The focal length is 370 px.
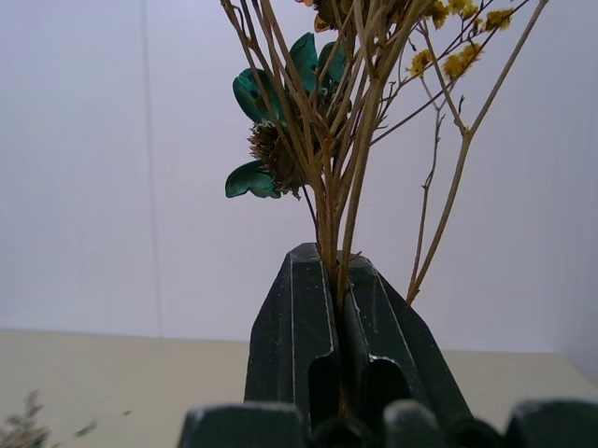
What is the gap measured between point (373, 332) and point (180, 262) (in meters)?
0.682

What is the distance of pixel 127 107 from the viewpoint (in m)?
0.664

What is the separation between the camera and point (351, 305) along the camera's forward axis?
69mm

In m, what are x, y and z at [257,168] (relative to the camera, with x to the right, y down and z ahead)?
(-0.013, -0.017, 0.120)

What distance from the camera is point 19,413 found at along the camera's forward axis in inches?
19.62

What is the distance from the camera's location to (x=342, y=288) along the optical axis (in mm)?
74

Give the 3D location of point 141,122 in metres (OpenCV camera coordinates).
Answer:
(-0.280, -0.178, 0.665)

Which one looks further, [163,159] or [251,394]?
[163,159]

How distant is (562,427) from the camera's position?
0.158 feet

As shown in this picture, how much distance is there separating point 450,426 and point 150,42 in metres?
0.731

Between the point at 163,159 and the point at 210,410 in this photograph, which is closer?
the point at 210,410

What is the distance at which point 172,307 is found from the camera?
71.8cm

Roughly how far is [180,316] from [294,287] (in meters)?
0.707

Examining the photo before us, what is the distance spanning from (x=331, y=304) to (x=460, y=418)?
0.026 meters

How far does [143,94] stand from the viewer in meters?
0.656

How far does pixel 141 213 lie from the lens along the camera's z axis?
696mm

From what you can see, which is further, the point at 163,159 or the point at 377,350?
the point at 163,159

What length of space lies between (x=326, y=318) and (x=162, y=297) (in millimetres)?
717

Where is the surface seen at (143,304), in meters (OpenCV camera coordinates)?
(-0.301, 0.165, 0.724)

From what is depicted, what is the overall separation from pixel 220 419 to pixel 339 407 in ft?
0.080

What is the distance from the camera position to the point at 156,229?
2.287ft
